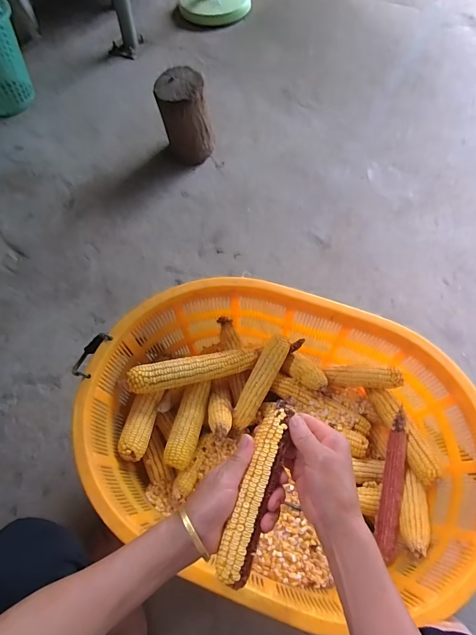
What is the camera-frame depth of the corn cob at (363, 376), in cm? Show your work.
Edges: (325, 375), (403, 378)
True size parallel to the image plane ≈ 14.6 cm
Size in the image = sqrt((403 - 325)^2 + (378 - 375)^2) = 78 px
Focal length ≈ 350 px
Distance from the camera = focal length * true size / size in the image = 350 * 14.6 / 78 = 65.5 cm
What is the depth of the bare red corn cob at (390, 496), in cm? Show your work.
Edges: (400, 409), (383, 559)
True size parallel to the image plane ≈ 26.1 cm
Size in the image = sqrt((400 - 383)^2 + (559 - 409)^2) = 151 px
Distance from the camera = focal length * true size / size in the image = 350 * 26.1 / 151 = 60.5 cm
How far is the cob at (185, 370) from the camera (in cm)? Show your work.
Edges: (126, 382), (256, 359)
True size parallel to the image plane ≈ 24.0 cm
Size in the image = sqrt((256 - 126)^2 + (382 - 359)^2) = 132 px
Distance from the camera = focal length * true size / size in the image = 350 * 24.0 / 132 = 63.6 cm
